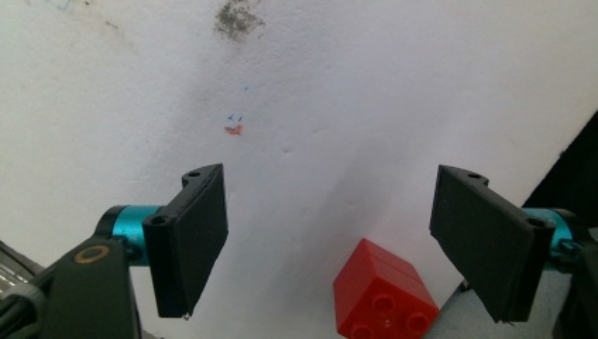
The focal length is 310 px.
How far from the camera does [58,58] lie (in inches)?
6.26

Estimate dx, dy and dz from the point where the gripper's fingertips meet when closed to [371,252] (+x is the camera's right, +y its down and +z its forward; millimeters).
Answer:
(26, 33, 37)

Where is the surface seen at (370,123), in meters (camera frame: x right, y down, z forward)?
(0.036, -0.023, 0.154)

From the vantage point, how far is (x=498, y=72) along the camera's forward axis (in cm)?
14.6

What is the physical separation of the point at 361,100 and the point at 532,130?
3.38 inches

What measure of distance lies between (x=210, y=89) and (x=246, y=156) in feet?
0.12

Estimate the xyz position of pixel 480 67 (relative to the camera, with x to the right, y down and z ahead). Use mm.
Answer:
(87, -49, 147)

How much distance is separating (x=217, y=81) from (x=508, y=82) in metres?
0.14

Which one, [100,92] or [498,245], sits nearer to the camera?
[498,245]

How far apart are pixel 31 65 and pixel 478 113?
0.761 feet

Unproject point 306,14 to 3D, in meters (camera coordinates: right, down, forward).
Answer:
(0.004, -0.075, 0.148)

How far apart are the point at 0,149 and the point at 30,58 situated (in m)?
0.05

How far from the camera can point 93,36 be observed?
0.512ft

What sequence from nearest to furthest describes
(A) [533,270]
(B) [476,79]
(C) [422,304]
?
(A) [533,270]
(C) [422,304]
(B) [476,79]

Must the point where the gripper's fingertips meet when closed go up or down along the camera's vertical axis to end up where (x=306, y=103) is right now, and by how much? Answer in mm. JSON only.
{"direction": "up", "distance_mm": 41}

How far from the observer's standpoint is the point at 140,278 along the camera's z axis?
7.04 inches

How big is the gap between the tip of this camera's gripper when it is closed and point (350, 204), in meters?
0.05

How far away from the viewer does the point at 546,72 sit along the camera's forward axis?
5.73 inches

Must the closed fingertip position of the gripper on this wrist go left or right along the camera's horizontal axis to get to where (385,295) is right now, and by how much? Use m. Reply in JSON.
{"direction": "right", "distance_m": 0.026}

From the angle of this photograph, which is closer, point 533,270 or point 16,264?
point 533,270

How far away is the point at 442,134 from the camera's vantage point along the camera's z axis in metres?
0.15

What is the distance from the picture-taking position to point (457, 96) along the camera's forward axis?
150 millimetres

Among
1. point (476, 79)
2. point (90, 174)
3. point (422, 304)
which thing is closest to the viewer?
point (422, 304)

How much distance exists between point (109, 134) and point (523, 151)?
0.709 feet

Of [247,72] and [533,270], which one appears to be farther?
[247,72]

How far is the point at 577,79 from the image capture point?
14.5 cm

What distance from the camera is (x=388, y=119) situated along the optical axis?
0.503ft
